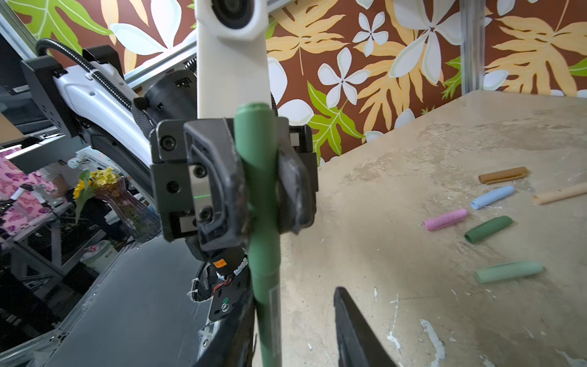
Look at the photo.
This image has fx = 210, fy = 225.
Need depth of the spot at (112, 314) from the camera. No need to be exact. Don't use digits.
Forty-nine centimetres.
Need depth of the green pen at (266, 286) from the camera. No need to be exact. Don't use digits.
Eight centimetres.
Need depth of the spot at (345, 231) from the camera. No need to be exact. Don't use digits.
Thirty-nine centimetres.
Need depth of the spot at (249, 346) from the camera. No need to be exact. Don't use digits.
Eight centimetres.
